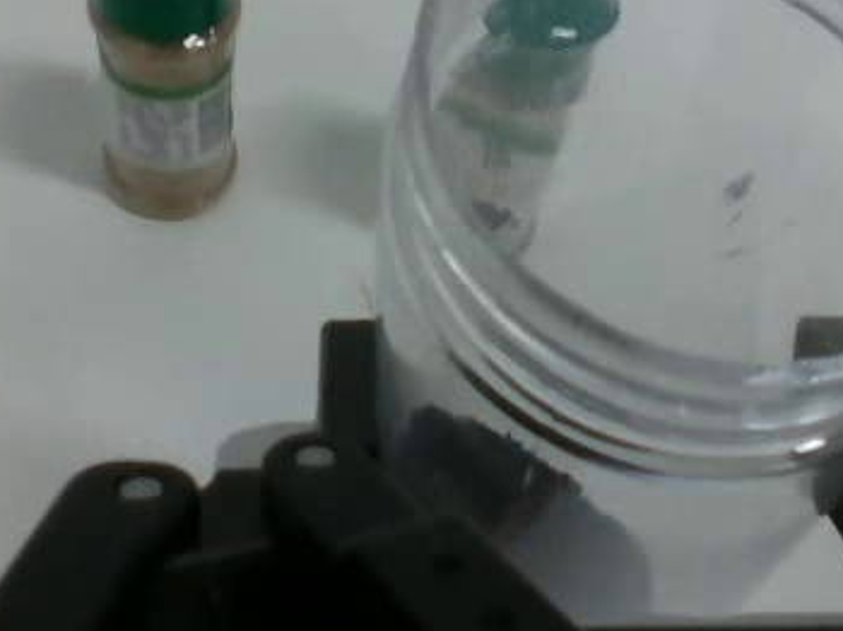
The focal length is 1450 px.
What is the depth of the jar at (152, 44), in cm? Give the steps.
Actual size ~ 3.3 cm
Endpoints: (99, 44), (234, 44)
Size in pixels = 234 - 99 = 135 px
Distance = focal length * actual size / size in pixels = 1450 * 3.3 / 135 = 35.4 cm
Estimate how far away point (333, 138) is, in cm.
43.6
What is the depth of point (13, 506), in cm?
36.4
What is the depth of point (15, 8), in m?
0.45
